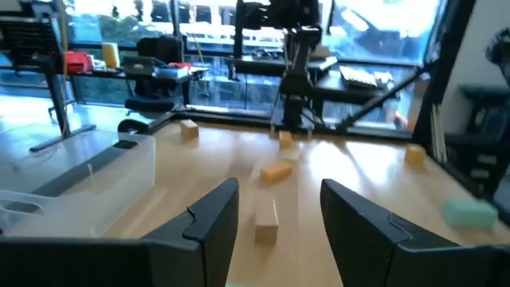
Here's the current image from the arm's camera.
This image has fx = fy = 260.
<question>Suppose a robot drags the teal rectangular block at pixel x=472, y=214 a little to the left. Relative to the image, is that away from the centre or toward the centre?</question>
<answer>toward the centre</answer>
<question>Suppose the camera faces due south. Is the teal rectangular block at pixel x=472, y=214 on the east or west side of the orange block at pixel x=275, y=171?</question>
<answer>west</answer>
